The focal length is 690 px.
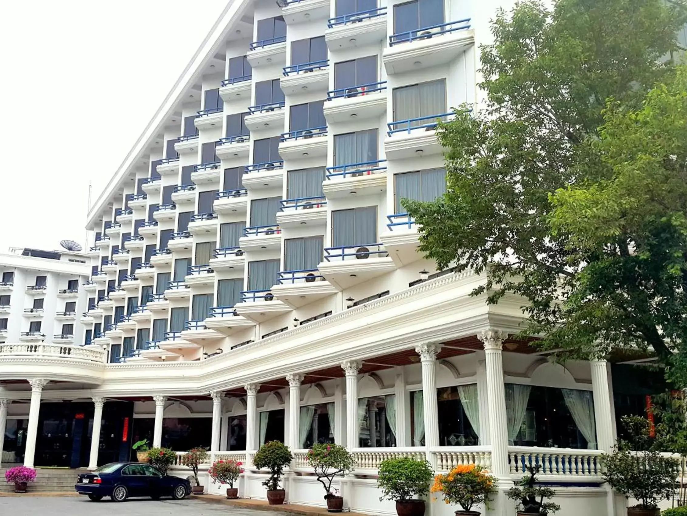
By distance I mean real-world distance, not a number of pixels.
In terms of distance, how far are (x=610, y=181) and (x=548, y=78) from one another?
9.72 feet

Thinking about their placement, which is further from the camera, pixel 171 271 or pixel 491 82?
pixel 171 271

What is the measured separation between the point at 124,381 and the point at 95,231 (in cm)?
4190

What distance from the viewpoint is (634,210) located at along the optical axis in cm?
1152

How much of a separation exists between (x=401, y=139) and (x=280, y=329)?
40.4 feet

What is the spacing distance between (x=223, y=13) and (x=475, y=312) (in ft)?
107

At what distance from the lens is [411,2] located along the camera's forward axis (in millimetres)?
26119

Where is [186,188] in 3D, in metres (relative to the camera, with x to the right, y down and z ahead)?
(-10.94, -4.82, 47.46)

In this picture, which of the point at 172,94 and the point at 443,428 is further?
the point at 172,94

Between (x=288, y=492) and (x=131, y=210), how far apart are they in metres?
40.2

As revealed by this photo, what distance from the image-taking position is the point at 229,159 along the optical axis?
40.2 m

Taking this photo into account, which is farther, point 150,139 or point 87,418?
point 150,139

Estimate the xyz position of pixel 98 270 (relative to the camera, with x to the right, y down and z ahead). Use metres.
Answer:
(-23.49, 1.24, 65.04)

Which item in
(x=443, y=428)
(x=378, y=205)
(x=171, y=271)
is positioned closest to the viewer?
(x=443, y=428)

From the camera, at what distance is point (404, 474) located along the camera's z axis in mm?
16591

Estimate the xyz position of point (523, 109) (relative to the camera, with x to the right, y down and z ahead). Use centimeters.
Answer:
(367, -303, 1438)

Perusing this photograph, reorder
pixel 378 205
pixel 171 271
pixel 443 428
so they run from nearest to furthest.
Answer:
pixel 443 428 → pixel 378 205 → pixel 171 271

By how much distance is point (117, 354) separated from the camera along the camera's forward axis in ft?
173

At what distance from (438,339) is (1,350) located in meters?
25.2

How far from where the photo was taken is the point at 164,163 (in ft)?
170

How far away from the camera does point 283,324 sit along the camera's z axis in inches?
1275

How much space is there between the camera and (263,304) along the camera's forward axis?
32.1 meters

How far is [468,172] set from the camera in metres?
14.5
